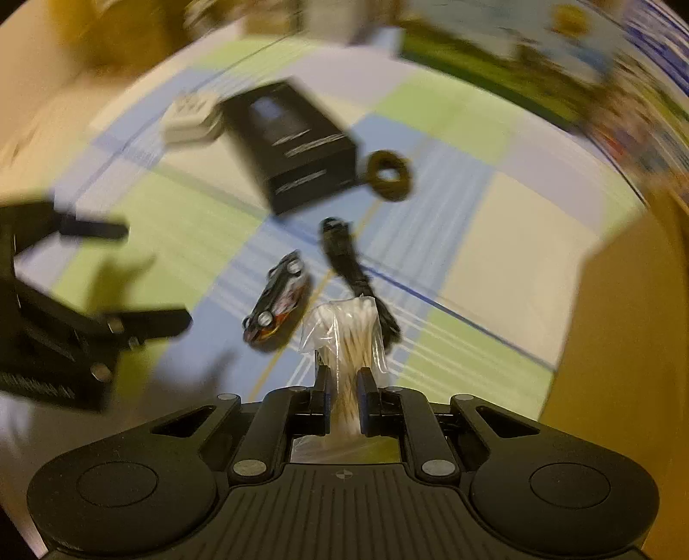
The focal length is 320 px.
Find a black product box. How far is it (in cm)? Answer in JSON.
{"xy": [302, 160], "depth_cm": 20.7}
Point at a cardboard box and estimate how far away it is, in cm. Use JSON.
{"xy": [618, 313], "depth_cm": 15.5}
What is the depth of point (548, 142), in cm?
31.7
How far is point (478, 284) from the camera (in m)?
0.23
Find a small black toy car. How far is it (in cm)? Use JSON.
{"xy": [278, 300], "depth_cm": 18.2}
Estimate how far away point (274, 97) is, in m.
0.23
